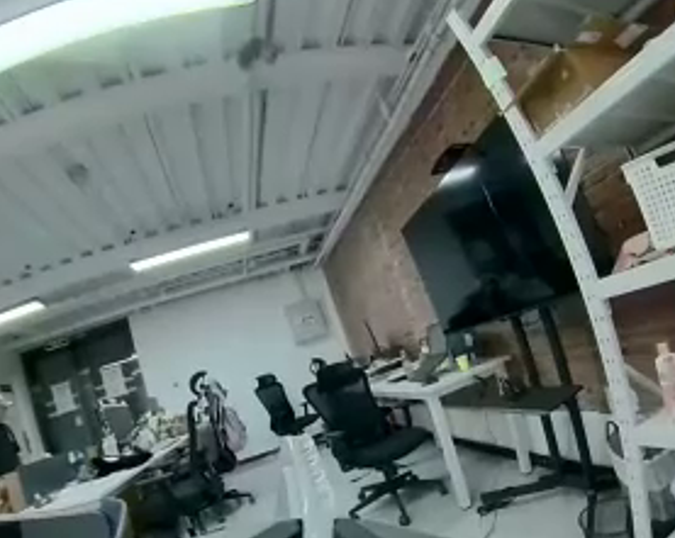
Input: Could you estimate how far point (500, 125) is from the camera?
Output: 4.1 ft
Input: what depth is point (142, 480) at
Output: 6.4 ft
Input: Tell me the distance between point (203, 93) and point (142, 480).
Output: 7.8 ft
Input: Does point (554, 66) or point (62, 259) sit farther from the camera?
Output: point (62, 259)
Input: Please tell me the depth of point (354, 307) as seen from the camera.
Output: 14.6 ft
Input: Give me the range from the camera to point (203, 93).
Output: 6.4 ft
Input: how far away is point (132, 495) from the camera in this shot
Output: 6.4 ft
Input: Based on this photo, what's the distance between point (132, 495) and point (554, 66)?
Output: 9.7 ft
